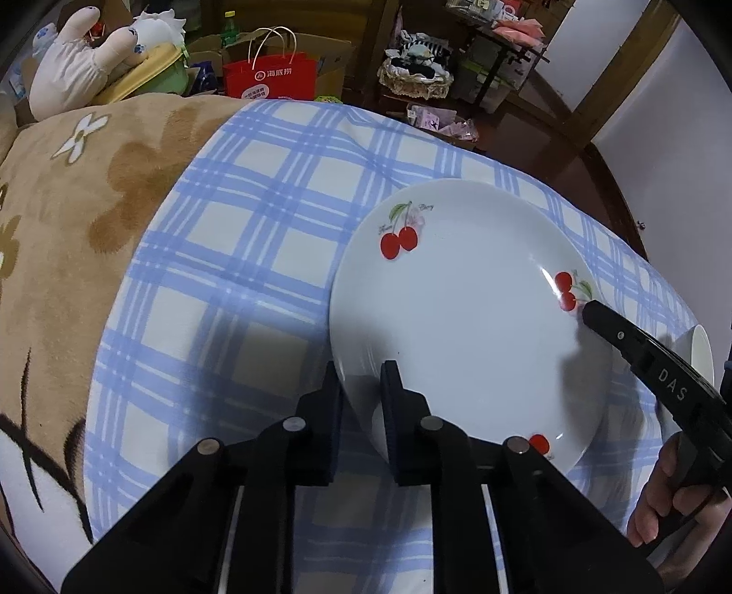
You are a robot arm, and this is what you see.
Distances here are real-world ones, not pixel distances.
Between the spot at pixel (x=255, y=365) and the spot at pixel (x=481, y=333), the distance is 12.0 cm.
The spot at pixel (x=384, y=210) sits 13.8 cm from the camera.
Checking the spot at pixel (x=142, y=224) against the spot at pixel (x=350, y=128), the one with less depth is the spot at pixel (x=142, y=224).
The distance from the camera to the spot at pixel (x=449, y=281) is 15.3 cm.
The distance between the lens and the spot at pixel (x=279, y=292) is 13.0 cm.
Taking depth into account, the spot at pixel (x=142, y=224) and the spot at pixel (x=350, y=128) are 16.0 cm apart.
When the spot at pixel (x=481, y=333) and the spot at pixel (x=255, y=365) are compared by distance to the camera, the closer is the spot at pixel (x=255, y=365).
